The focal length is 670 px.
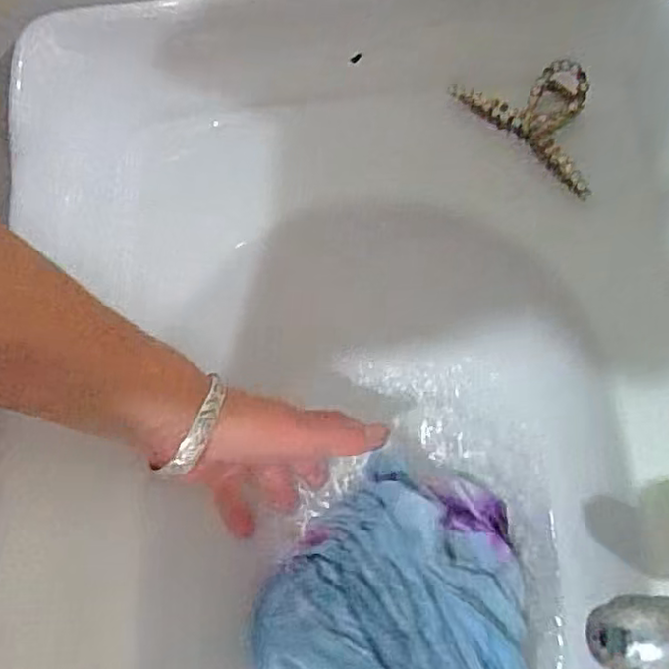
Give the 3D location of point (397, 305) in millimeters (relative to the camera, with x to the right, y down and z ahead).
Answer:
(43, -20, 461)

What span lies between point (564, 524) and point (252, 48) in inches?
14.69

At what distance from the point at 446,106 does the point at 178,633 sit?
0.399 m

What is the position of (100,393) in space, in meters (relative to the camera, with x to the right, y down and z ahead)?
(-0.112, 0.028, 0.317)

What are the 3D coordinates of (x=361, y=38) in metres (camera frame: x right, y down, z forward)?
(0.017, -0.191, 0.440)

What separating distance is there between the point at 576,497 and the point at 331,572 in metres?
0.170

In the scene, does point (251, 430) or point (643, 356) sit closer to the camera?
point (251, 430)

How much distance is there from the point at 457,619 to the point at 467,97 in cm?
32.6

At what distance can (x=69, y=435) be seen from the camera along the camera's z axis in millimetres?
429

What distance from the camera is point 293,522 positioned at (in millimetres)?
459

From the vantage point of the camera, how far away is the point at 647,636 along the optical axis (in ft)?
0.816

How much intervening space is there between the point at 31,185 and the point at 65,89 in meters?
0.067

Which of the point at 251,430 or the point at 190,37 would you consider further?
the point at 190,37

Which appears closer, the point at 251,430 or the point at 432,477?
the point at 251,430

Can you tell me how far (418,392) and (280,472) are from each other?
115mm

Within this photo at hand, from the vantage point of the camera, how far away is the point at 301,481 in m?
0.458

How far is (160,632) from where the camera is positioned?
44.7 cm

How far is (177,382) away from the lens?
0.341 m

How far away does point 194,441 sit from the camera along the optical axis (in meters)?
0.339

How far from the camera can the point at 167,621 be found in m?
0.449

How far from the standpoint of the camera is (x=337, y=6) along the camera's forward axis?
43.2 cm
